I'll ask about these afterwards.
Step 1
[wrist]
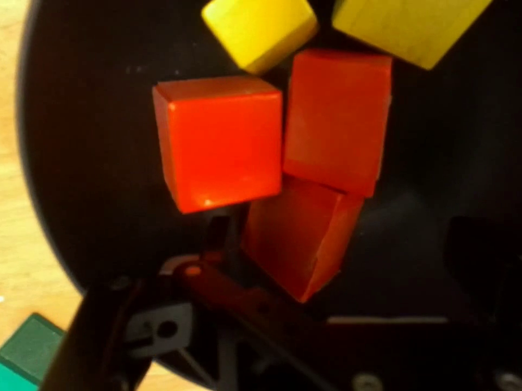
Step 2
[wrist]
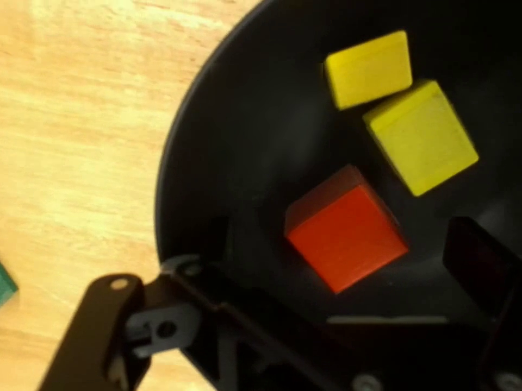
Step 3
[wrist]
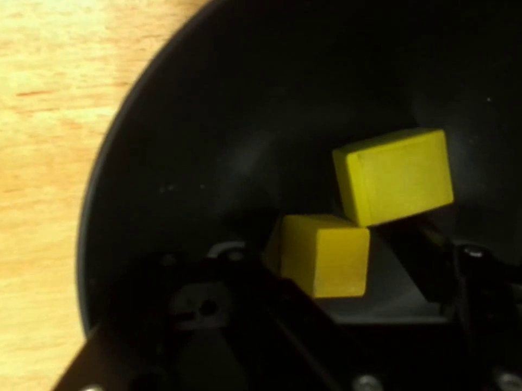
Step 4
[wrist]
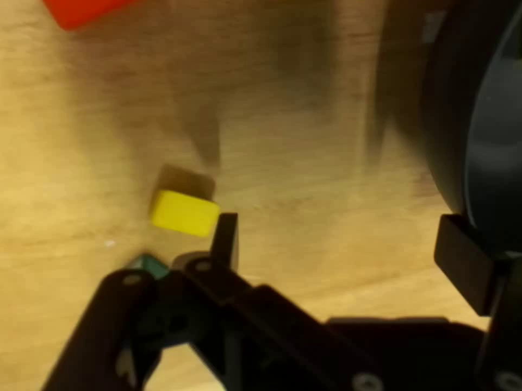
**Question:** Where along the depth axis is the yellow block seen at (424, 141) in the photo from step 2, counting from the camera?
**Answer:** 14.5 centimetres

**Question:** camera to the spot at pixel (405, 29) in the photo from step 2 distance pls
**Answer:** 14.0 centimetres

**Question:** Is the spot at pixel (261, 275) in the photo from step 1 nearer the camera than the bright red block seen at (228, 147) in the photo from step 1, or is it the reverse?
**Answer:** the bright red block seen at (228, 147) in the photo from step 1

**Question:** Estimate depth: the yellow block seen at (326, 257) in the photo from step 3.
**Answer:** 13.8 centimetres

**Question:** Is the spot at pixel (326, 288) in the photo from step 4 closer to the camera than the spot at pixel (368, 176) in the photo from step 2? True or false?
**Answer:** false

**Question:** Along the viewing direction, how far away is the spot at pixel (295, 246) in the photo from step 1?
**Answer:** 14.3 centimetres

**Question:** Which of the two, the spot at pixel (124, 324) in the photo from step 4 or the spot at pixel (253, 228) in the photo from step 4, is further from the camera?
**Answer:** the spot at pixel (253, 228) in the photo from step 4

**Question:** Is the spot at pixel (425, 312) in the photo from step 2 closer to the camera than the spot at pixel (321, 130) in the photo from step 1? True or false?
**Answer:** false

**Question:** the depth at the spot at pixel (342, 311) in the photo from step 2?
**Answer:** 18.1 centimetres

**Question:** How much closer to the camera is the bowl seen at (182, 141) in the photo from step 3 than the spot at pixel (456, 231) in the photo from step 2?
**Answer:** 2.2 centimetres

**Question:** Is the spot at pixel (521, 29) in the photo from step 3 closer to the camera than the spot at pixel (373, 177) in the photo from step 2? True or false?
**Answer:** true

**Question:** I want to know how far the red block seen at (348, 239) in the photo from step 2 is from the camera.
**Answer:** 14.8 centimetres

